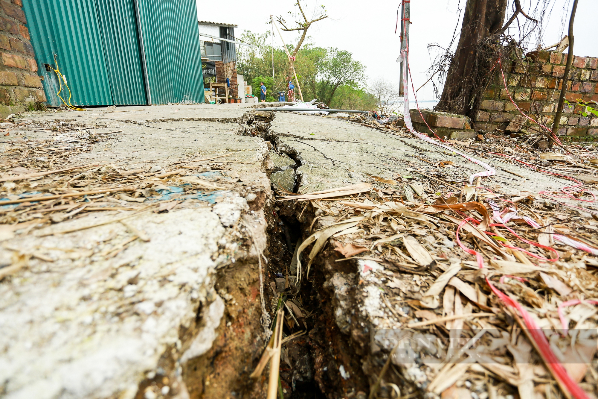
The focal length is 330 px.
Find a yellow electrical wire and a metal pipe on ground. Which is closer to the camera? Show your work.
Yellow electrical wire: at (60, 90), depth ≈ 390.7 cm
Metal pipe on ground: at (309, 109), depth ≈ 487.9 cm
Comparison: 390.7 < 487.9
Closer: yellow electrical wire
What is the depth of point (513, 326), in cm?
121.3
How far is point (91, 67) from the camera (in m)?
4.396
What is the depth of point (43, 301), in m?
1.093
